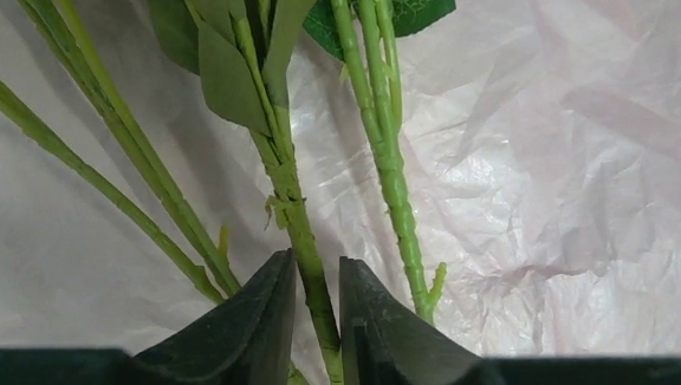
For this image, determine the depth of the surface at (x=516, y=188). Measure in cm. 17.1 cm
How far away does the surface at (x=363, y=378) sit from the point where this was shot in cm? 7.5 cm
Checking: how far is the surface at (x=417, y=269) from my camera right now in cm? 14.5 cm
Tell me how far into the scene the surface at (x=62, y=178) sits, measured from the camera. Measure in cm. 14.0 cm
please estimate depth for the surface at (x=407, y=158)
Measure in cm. 16.2 cm
